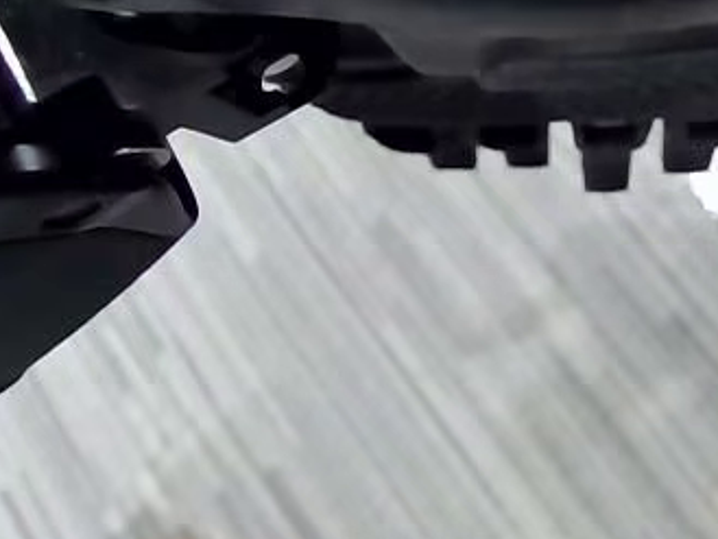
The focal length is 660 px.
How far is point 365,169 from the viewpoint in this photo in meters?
0.79

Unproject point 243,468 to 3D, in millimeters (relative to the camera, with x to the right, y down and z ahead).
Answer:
(-160, 287, 1037)

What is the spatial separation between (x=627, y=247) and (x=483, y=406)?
0.26m

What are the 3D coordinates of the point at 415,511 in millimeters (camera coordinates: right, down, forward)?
(76, 314, 881)

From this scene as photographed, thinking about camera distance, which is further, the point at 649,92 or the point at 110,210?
the point at 110,210

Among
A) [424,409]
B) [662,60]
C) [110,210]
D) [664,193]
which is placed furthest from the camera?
[424,409]

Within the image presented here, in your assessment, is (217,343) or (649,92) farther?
(217,343)

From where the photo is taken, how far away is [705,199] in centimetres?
58.2

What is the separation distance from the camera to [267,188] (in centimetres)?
87.6

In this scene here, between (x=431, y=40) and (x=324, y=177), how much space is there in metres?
0.78

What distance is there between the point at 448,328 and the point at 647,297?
23.9cm

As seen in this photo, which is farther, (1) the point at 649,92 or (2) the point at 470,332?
(2) the point at 470,332

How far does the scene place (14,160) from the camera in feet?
0.27

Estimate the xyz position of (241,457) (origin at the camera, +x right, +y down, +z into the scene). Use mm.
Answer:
(-163, 271, 1033)

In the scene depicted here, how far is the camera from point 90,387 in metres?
1.17

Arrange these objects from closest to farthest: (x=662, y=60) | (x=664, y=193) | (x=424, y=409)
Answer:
(x=662, y=60)
(x=664, y=193)
(x=424, y=409)

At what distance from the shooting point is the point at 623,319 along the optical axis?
0.66m

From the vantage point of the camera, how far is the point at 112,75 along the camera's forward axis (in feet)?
0.27

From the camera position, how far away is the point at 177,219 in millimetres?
107

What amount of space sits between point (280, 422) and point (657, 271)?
570 millimetres

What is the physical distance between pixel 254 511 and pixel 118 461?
0.26 m

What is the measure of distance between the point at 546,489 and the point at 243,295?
468mm

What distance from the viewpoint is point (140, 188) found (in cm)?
9.3
